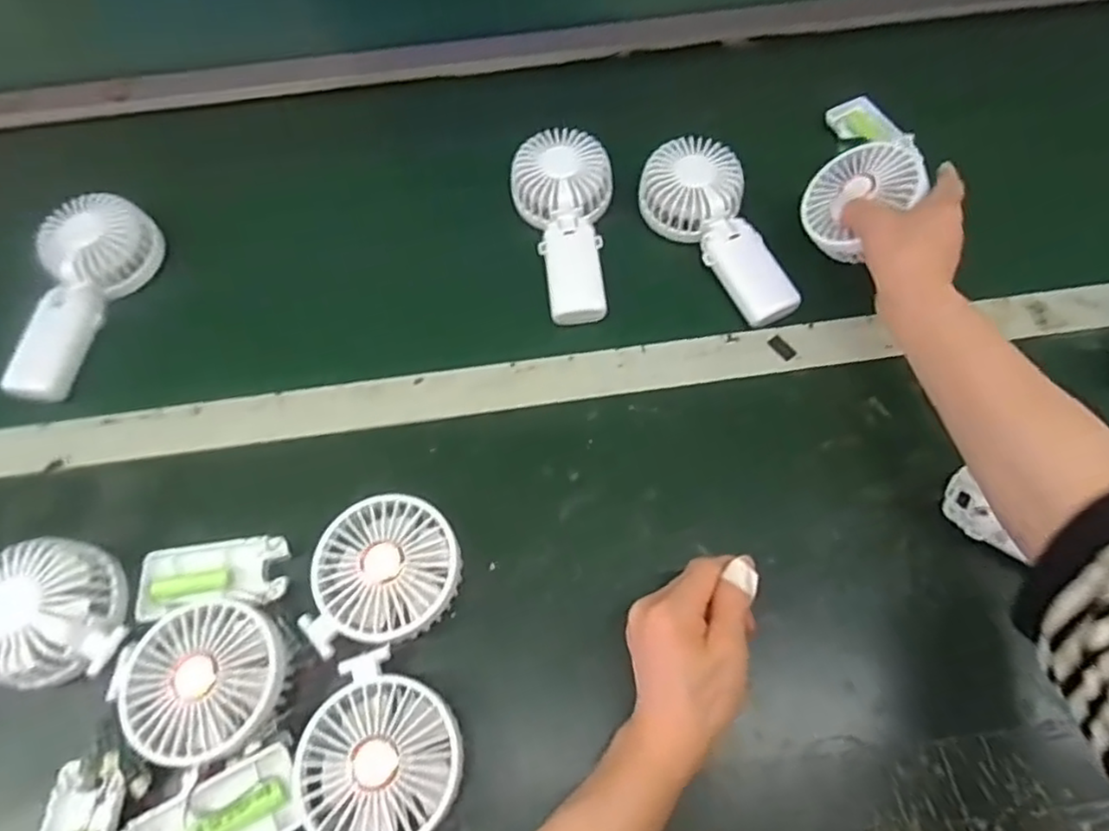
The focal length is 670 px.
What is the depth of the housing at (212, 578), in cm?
44.4
